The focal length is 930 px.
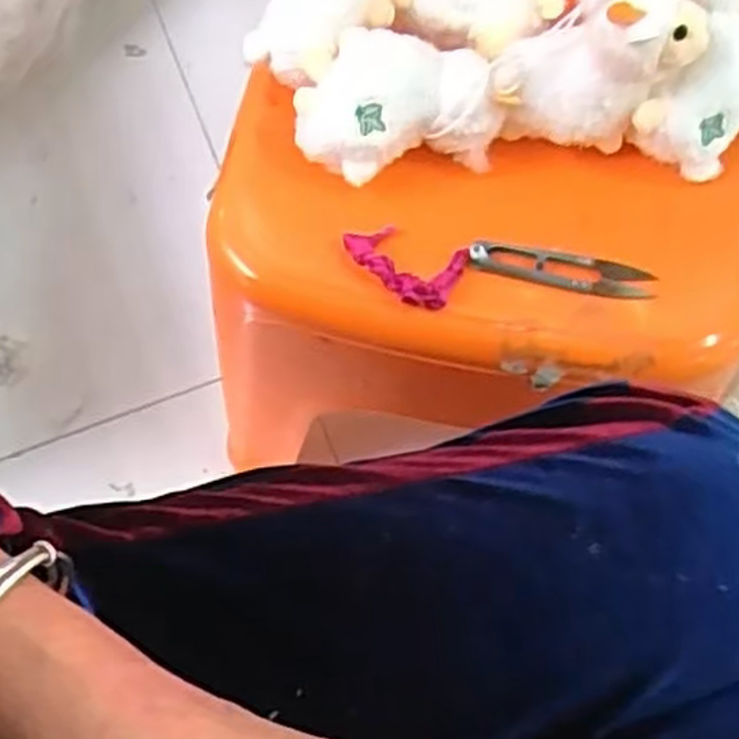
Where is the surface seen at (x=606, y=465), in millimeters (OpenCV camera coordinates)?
(89, 36, 350)

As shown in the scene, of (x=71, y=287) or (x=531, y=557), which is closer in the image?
(x=531, y=557)

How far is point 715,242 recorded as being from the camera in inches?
21.04

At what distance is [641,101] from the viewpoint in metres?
0.527

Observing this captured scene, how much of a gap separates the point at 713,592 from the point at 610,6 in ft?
1.008

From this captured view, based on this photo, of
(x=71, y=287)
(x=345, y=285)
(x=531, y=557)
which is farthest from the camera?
(x=71, y=287)

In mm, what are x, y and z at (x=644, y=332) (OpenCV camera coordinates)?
(150, -21, 506)

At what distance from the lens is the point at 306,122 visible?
53.3 cm

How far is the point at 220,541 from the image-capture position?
1.177 feet

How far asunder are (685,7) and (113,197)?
600 millimetres

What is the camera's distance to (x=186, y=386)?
0.850 meters

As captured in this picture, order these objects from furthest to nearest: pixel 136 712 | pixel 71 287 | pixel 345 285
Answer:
pixel 71 287
pixel 345 285
pixel 136 712

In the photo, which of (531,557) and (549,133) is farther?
(549,133)

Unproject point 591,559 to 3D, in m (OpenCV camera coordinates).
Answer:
(0.079, 0.068, 0.333)

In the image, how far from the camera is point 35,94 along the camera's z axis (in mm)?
944

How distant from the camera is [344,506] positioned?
1.172ft

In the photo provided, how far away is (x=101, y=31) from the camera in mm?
973

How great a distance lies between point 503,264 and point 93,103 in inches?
23.55

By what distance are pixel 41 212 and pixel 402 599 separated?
0.699m

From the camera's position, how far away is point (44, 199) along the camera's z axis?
0.908 metres

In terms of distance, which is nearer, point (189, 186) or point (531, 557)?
point (531, 557)

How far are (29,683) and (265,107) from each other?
398mm

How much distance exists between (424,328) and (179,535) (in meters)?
0.203
